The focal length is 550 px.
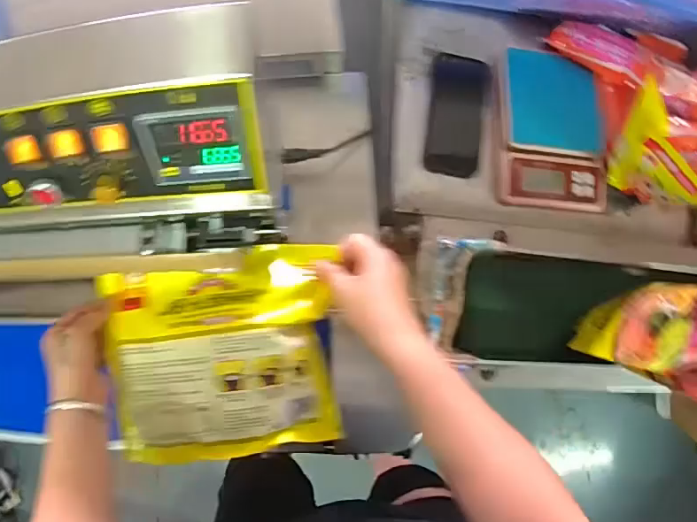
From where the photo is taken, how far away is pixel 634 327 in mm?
553

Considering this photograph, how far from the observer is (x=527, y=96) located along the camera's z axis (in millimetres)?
706

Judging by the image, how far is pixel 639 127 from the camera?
566mm

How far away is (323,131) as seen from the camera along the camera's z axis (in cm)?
73.3

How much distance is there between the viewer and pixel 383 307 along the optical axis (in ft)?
1.56

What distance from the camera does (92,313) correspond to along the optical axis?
51.6cm

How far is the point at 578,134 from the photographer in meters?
0.70
